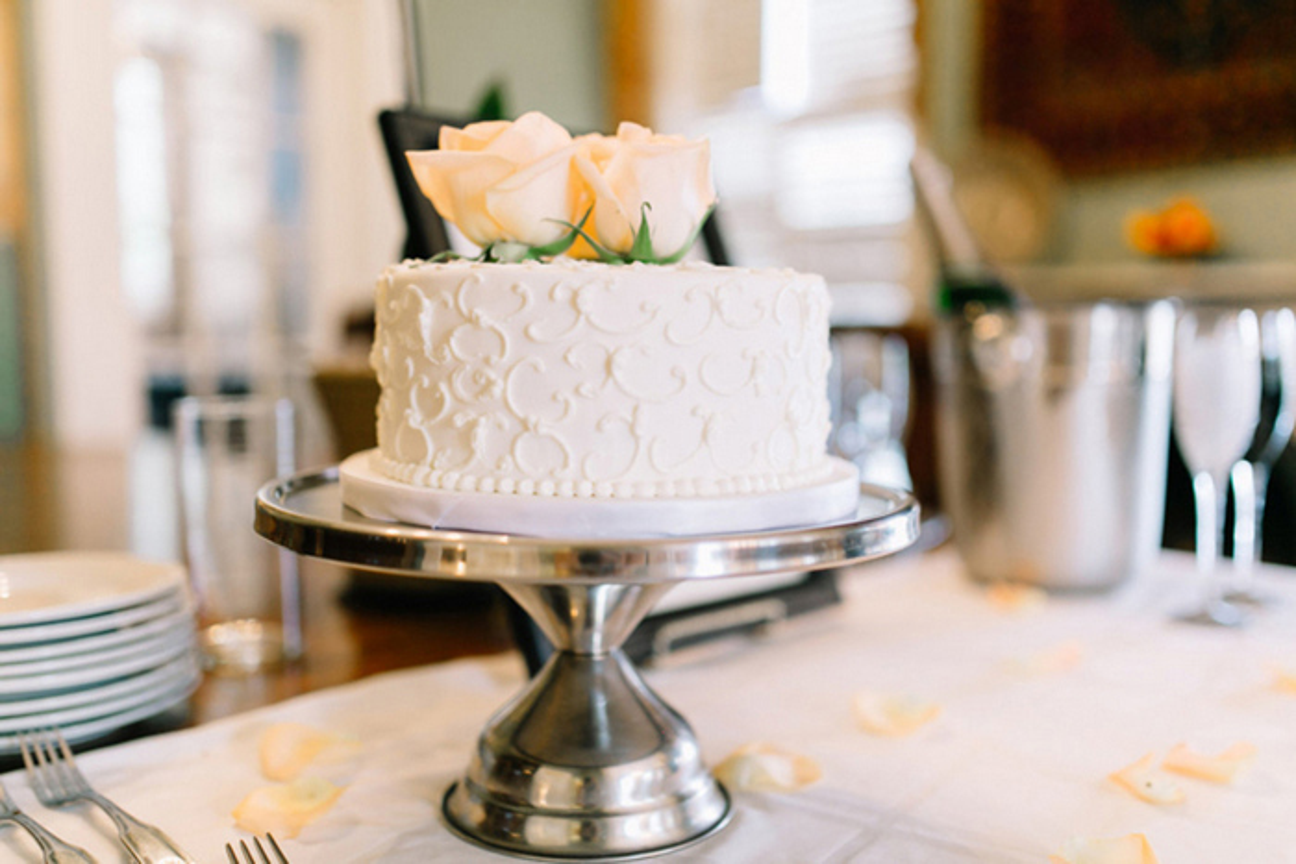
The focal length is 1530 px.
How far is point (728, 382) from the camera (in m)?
0.67
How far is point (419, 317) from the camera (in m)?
0.68
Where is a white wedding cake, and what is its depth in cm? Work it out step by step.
Location: (595, 367)
Endpoints: (380, 315), (828, 426)
Size in the image = √((828 - 380)² + (426 - 315)²) = 462 px
True size ≈ 20.1 cm
Distance from the camera = focal length × true size / size in the image = 1530 × 20.1 / 462 = 66.6 cm
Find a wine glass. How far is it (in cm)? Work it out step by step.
Location: (1215, 430)
Endpoints: (1208, 622), (1219, 308)
Size in the image = √((1219 - 1208)² + (622 - 308)²) = 314 px
True size ≈ 19.9 cm
Distance from the camera = focal length × true size / size in the image = 1530 × 19.9 / 314 = 97.0 cm
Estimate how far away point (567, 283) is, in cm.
65.7
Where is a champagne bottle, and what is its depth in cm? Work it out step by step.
Location: (956, 245)
Endpoints: (915, 150), (982, 308)
Size in the image = √((982 - 915)² + (308 - 150)²) = 172 px
True size ≈ 12.6 cm
Distance from the camera = focal length × true size / size in the image = 1530 × 12.6 / 172 = 112.1 cm
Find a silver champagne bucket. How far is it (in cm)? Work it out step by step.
Location: (1056, 437)
Endpoints: (1048, 585), (1059, 304)
Size in the image = √((1059 - 1048)² + (585 - 304)²) = 281 px
True size ≈ 19.3 cm
Distance from the camera = focal length × true size / size in the image = 1530 × 19.3 / 281 = 105.1 cm
